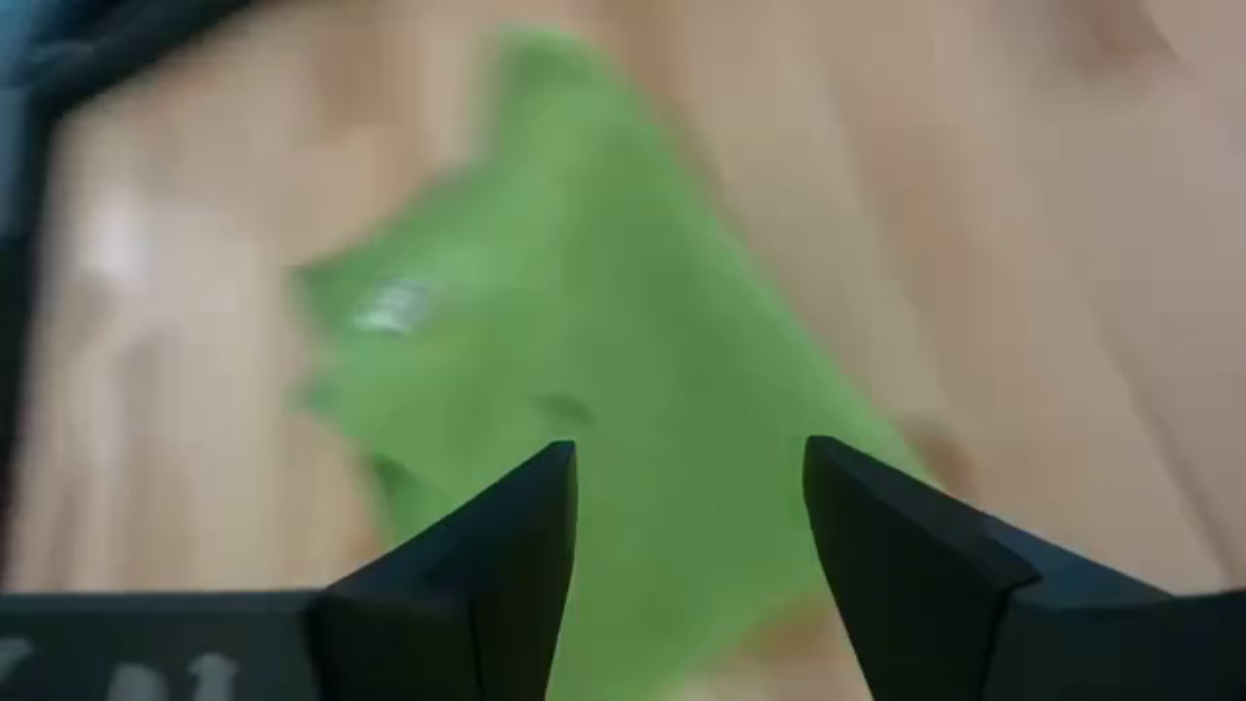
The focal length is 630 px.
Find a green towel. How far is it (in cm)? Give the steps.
Location: (551, 310)
Opposite edges: (388, 522), (743, 252)
Size in the image = √((743 − 388)² + (522 − 252)²) = 446 px
Actual size ≈ 15.4 cm
Distance from the camera = focal length × actual size ÷ size in the image = 630 × 15.4 ÷ 446 = 21.8 cm
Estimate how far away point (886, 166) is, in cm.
20.1
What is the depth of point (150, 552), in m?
0.263
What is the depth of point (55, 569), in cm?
28.0
